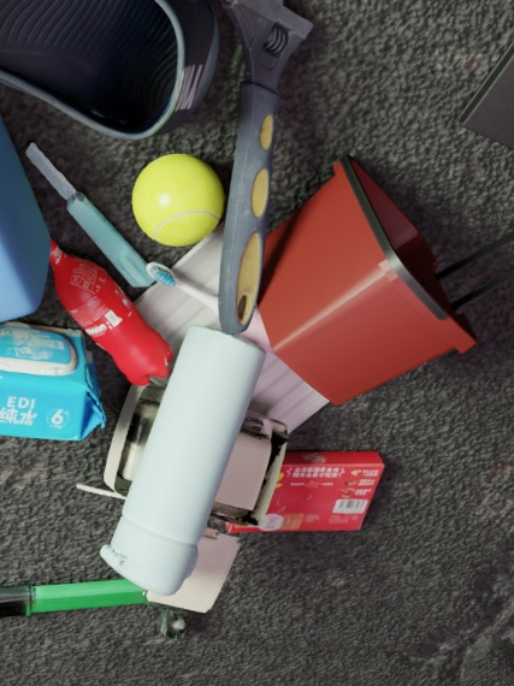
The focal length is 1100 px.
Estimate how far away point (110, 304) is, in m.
0.822
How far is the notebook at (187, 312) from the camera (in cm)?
91.4
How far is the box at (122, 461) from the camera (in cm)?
94.7
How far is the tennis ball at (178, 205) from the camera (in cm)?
78.3
